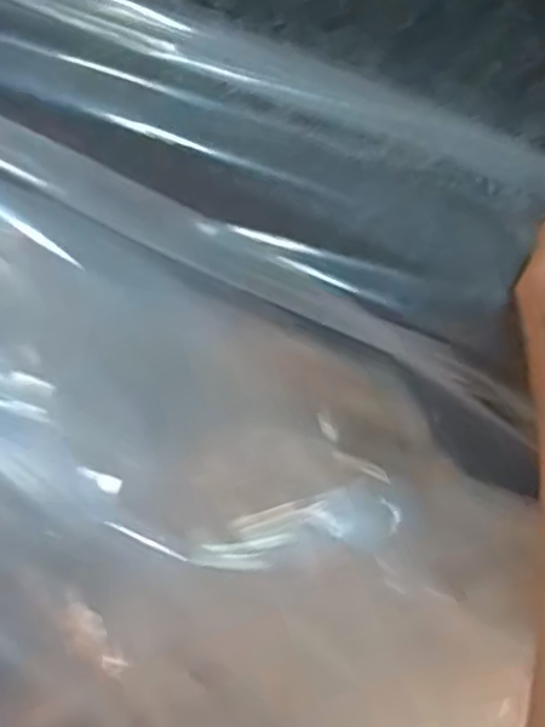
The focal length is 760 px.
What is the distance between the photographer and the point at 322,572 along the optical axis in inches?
18.54

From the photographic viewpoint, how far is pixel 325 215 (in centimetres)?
36.1

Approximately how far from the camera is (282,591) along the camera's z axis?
1.549ft

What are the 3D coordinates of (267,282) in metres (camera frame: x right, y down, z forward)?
(-0.005, -0.038, 0.356)

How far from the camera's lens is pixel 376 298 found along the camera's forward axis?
1.149 feet

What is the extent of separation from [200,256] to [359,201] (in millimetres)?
79

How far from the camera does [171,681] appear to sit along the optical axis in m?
0.45

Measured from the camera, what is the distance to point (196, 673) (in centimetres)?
45.6

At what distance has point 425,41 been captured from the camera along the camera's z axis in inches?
15.66

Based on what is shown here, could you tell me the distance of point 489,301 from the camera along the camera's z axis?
359 millimetres

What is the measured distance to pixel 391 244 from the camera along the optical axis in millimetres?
364

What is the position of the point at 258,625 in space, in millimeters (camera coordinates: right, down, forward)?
(-13, 152, 467)

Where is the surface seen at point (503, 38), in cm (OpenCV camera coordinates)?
(11.6, -17.0, 40.9)
